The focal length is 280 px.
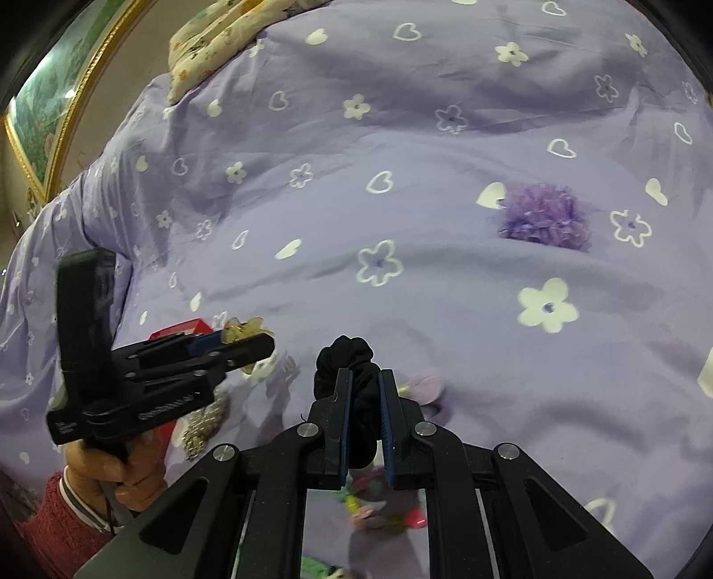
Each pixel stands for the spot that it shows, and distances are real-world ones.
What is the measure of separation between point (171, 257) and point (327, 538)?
2.046ft

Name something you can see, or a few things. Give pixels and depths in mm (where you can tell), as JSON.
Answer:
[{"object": "silvery chain bracelet", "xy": [202, 423]}, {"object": "purple pom-pom", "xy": [543, 220], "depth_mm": 164}, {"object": "black scrunchie", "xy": [345, 356], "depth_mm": 136}]

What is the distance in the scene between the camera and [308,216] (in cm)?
35.1

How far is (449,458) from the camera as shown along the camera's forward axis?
0.062 metres

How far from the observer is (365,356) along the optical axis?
136mm

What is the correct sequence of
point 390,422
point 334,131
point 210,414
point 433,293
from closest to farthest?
point 390,422 < point 433,293 < point 210,414 < point 334,131

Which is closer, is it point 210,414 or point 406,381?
point 406,381

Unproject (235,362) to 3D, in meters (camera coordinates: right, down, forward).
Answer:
(-0.083, 0.037, 0.163)

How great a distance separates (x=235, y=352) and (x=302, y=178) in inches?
12.76

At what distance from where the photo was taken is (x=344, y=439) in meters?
0.074

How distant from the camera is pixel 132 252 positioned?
24.03 inches

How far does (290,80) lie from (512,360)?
1.606 ft

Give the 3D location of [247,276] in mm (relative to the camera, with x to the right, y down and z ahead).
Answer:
(-155, -39, 348)

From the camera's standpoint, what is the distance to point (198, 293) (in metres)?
0.433

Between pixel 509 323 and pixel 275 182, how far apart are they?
1.354 ft

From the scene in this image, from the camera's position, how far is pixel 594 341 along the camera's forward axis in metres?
0.120

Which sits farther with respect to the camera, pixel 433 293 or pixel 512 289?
pixel 433 293

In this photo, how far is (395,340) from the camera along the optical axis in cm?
19.4
